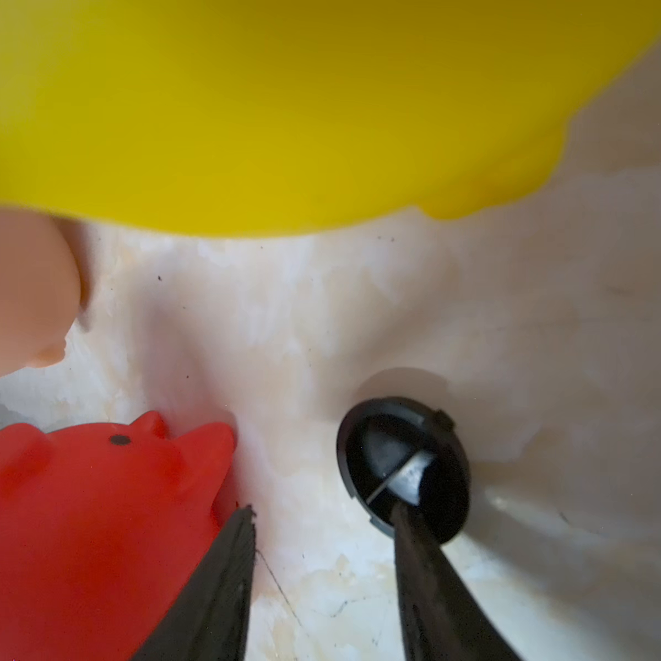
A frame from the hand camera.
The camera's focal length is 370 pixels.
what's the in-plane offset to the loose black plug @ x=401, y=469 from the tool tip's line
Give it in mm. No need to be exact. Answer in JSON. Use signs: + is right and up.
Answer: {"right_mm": 21, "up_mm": 10}
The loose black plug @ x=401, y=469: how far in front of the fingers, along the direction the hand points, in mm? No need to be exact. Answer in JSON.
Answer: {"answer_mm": 9}
